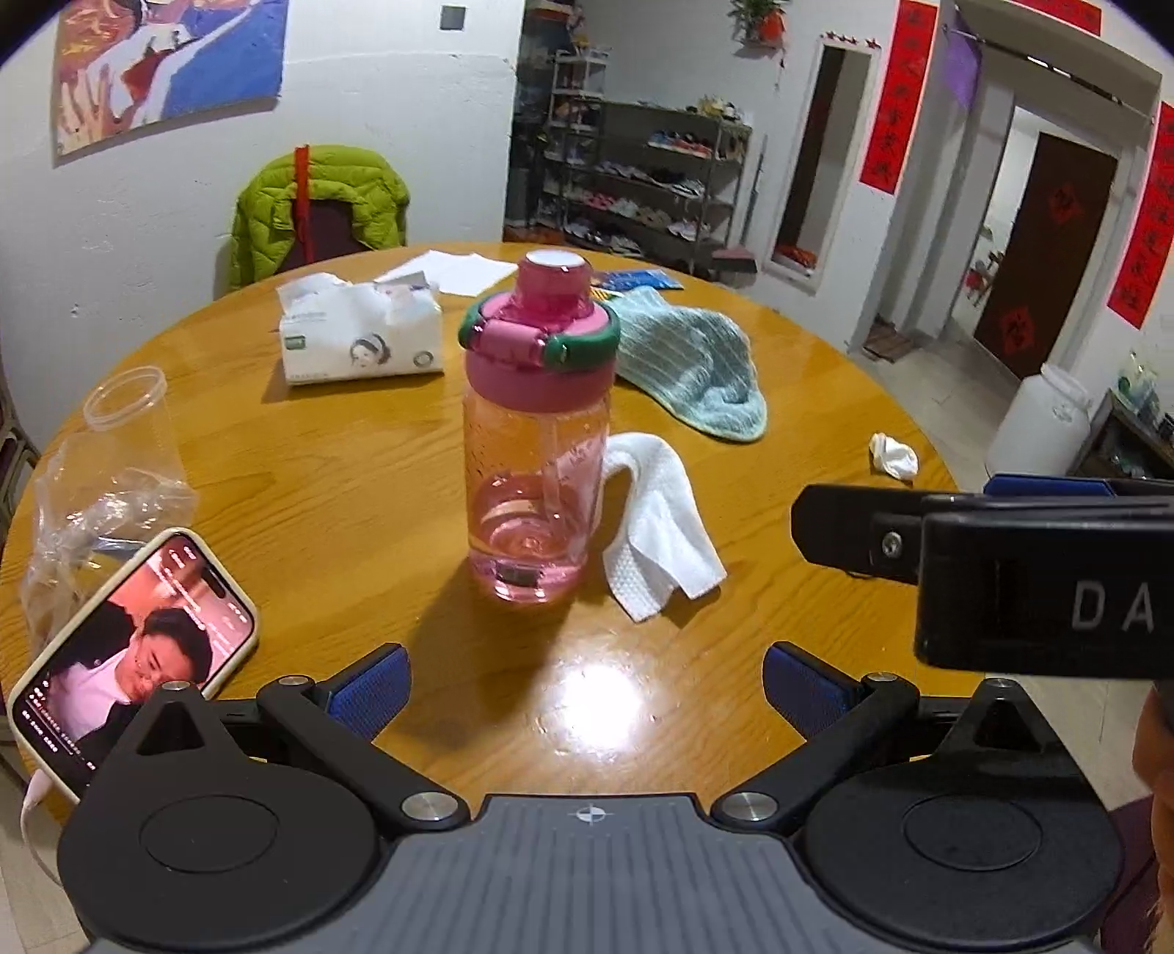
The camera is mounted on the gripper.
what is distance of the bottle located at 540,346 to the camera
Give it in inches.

8 in

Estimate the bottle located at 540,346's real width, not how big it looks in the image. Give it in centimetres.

7 cm

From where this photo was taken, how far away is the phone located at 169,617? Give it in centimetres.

22 cm

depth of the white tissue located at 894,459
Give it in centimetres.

47 cm

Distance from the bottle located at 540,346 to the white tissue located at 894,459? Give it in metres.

0.41 m

